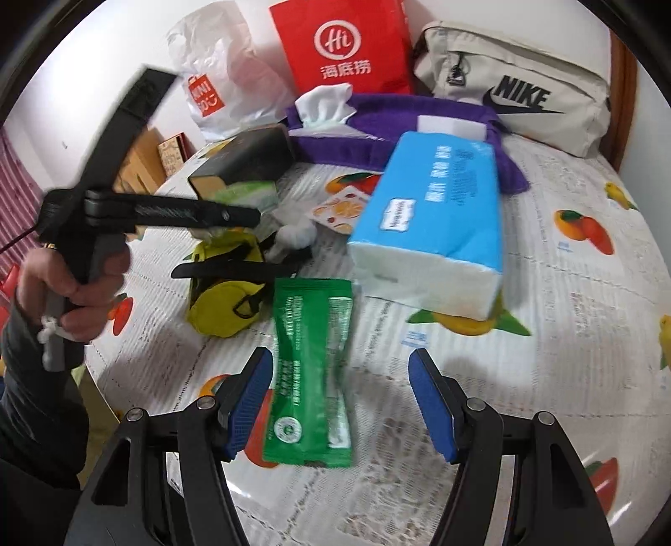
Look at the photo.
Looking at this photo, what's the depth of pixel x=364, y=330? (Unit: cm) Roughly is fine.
About 17 cm
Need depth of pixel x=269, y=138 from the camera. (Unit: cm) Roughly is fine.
About 27 cm
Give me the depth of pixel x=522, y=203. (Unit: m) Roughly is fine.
About 0.20 m
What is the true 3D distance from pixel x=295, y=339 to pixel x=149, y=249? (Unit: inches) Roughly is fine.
About 11 in
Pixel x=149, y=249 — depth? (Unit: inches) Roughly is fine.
About 11 in
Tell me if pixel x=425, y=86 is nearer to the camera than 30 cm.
No
